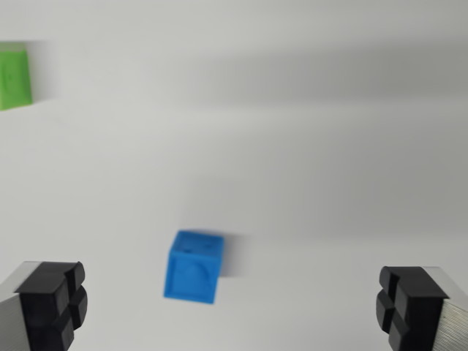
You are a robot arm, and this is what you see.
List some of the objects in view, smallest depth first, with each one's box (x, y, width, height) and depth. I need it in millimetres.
- green cube: [0, 50, 32, 60]; 354 mm
- blue cube: [165, 231, 59, 72]; 376 mm

